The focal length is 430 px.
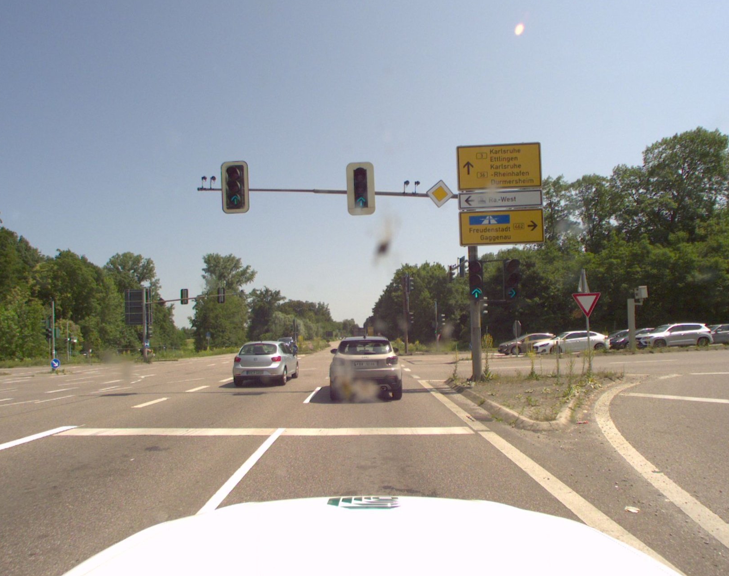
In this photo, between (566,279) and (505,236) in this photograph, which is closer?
(505,236)

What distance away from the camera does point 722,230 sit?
5013 centimetres

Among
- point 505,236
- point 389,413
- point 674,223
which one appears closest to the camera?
point 389,413

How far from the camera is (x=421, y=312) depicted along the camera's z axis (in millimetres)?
64182

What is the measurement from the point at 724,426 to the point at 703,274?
139 feet

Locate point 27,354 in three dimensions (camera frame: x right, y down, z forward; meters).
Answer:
(-38.12, 7.47, 47.89)

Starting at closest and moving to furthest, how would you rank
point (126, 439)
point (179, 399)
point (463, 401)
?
point (126, 439)
point (463, 401)
point (179, 399)

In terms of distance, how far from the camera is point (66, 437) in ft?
21.1

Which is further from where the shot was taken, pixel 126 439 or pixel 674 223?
pixel 674 223

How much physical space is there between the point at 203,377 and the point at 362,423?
38.9ft

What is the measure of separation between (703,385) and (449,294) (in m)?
48.6

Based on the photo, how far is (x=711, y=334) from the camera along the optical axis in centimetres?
2616

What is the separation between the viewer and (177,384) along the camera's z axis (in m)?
14.6

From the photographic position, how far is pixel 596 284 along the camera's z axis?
4490 centimetres

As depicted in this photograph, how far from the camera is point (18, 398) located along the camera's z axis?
12.8 meters

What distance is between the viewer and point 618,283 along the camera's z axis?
1773 inches

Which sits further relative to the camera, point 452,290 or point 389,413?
point 452,290

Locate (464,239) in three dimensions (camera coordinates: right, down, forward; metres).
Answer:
(2.88, -1.33, 12.79)

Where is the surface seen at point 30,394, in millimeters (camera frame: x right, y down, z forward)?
(-11152, 3518, 14032)

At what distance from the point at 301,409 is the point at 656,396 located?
313 inches

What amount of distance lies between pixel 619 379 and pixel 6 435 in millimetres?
14577

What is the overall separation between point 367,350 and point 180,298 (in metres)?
30.0

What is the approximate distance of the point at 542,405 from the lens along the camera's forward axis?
311 inches
